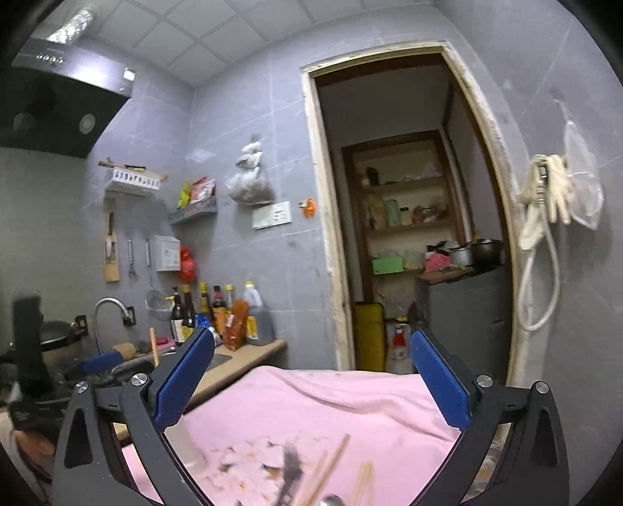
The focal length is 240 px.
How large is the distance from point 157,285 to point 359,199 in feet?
5.639

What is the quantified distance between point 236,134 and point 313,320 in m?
0.942

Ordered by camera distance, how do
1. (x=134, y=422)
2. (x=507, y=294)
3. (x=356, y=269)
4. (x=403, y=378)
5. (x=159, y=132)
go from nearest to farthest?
(x=134, y=422), (x=403, y=378), (x=507, y=294), (x=159, y=132), (x=356, y=269)

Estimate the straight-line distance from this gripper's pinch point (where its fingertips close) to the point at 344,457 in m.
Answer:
0.290

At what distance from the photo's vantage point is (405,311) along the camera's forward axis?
1.824 meters

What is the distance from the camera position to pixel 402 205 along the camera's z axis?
6.604 ft

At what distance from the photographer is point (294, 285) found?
0.922 metres

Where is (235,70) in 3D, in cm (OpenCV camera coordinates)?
(-44.3, -113.7, 105.1)

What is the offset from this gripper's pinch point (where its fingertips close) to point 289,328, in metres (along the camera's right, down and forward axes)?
(-0.082, 0.239, 0.804)

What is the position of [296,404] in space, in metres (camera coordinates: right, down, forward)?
(-0.026, 0.296, 0.427)

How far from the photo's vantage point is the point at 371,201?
208.4 cm

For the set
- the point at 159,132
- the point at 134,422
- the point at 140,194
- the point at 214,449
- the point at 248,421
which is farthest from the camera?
the point at 159,132

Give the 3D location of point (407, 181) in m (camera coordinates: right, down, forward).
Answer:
(0.859, -0.692, 1.898)

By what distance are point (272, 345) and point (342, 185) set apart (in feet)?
5.332

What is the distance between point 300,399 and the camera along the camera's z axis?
448 mm

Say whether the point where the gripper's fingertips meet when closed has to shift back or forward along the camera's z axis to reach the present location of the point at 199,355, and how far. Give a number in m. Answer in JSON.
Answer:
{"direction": "back", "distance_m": 0.035}

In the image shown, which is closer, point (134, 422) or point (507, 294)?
point (134, 422)

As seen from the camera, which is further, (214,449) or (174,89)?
(174,89)

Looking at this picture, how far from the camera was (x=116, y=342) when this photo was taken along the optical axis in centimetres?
69.6

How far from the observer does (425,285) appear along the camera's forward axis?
114.3 cm

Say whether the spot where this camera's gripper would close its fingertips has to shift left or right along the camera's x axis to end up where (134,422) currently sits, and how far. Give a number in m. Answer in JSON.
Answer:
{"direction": "left", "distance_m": 0.055}

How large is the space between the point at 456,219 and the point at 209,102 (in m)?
2.009

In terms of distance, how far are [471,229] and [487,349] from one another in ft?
3.367

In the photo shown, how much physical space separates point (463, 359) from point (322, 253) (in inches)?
36.90

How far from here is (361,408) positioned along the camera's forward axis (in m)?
0.371

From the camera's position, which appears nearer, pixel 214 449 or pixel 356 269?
pixel 214 449

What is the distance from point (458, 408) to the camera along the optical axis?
0.061m
